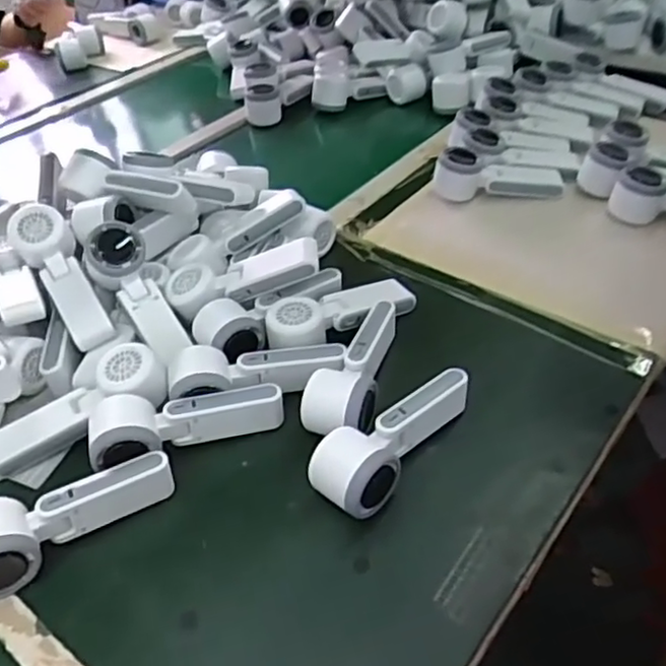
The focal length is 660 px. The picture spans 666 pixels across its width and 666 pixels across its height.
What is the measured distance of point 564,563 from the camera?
50.70 inches

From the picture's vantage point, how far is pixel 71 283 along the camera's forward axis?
672mm

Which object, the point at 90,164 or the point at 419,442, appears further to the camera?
the point at 90,164

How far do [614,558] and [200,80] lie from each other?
1645mm

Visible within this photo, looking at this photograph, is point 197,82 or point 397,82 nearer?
point 397,82

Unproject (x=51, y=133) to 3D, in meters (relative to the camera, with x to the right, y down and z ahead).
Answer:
(-0.646, -0.457, 1.519)

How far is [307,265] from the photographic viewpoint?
0.655 m

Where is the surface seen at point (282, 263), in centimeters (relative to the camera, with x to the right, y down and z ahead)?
(-5.0, -7.0, 66.3)

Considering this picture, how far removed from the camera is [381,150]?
3.685 feet

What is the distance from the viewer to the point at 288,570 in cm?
50.3

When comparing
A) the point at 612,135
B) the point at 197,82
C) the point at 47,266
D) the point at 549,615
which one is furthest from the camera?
the point at 197,82

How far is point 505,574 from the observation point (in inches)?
19.35

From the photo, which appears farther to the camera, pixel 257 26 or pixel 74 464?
pixel 257 26

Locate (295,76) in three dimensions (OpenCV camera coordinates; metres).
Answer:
(-0.064, -0.440, 1.137)

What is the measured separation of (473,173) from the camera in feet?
2.774

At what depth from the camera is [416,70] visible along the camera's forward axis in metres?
1.073

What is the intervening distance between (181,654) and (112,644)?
5.2 cm

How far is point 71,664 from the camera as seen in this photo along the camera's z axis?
46.1 centimetres

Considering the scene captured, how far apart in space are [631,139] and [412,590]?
25.51 inches

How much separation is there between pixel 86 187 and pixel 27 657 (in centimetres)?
48.4

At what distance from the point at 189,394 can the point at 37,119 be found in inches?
35.21

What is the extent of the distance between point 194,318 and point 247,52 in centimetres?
76.3

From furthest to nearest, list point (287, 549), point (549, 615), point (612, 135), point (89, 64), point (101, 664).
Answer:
point (89, 64) → point (549, 615) → point (612, 135) → point (287, 549) → point (101, 664)
